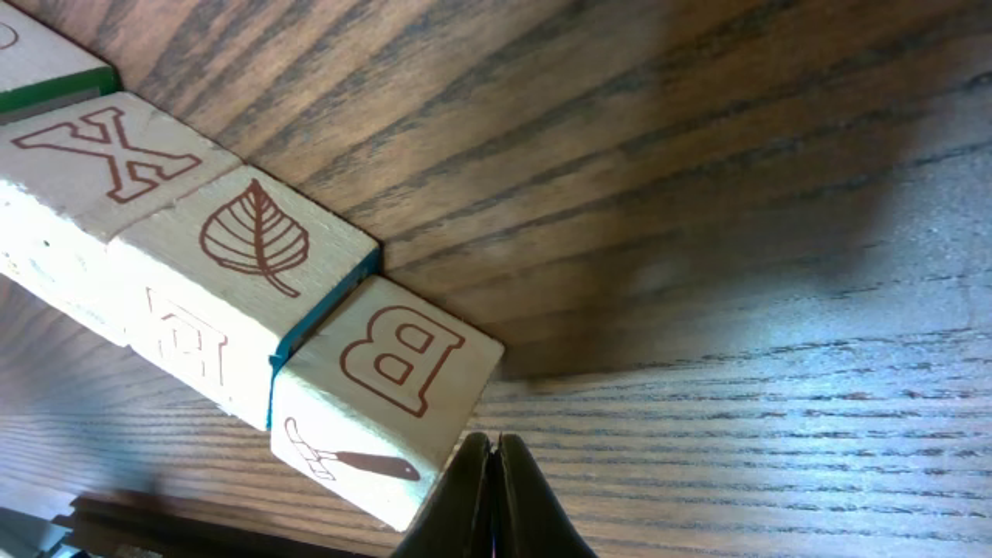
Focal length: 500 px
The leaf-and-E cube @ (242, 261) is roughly 3.0 centimetres across.
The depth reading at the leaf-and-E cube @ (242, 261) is 8.0 centimetres.
